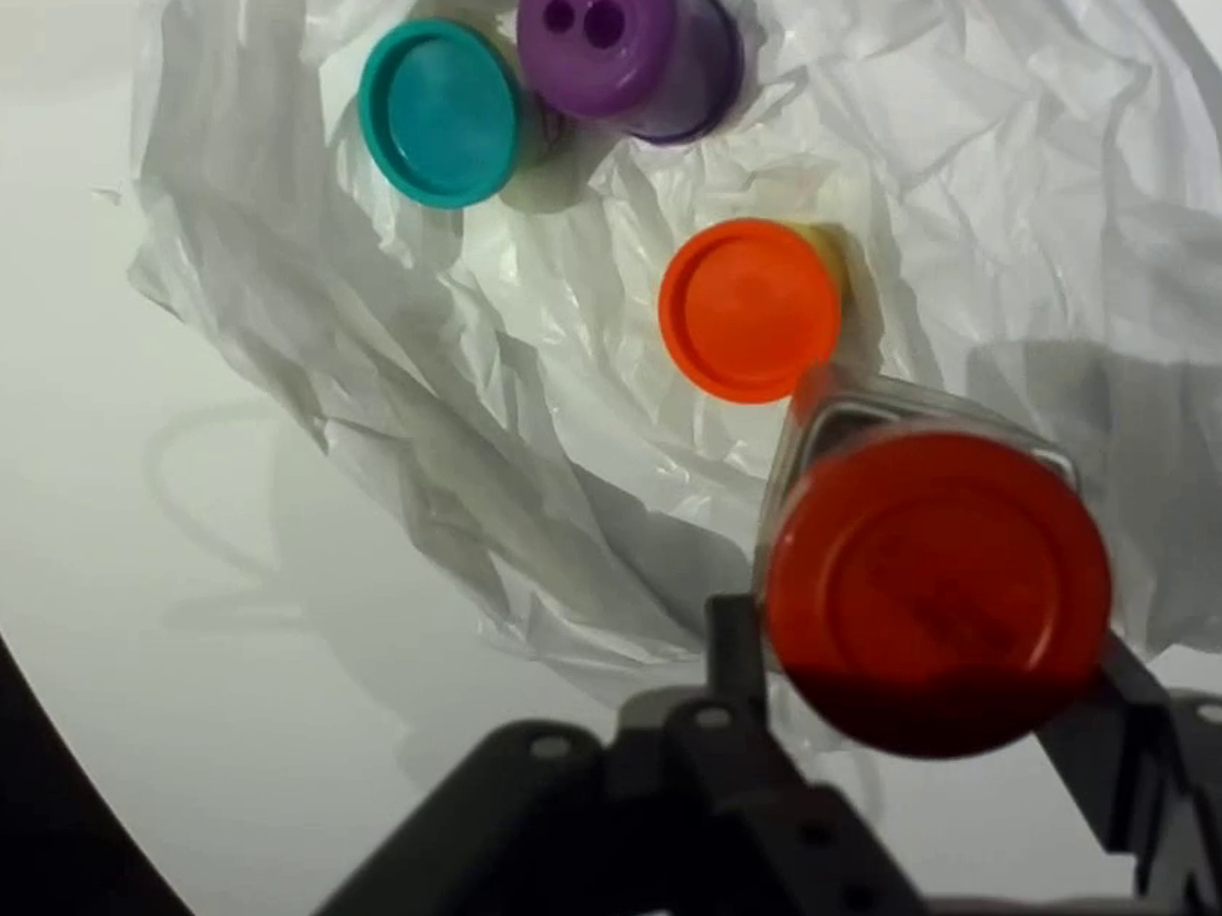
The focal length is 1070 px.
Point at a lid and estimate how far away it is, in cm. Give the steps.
Location: (938, 571)
Edges: (766, 594), (1110, 594)
Size in pixels = 1110 - 766 = 344 px
True size: about 4.4 cm
Depth = focal length * true size / size in pixels = 1070 * 4.4 / 344 = 13.7 cm
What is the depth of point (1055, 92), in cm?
24.9
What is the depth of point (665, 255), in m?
0.348
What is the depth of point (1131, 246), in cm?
24.5
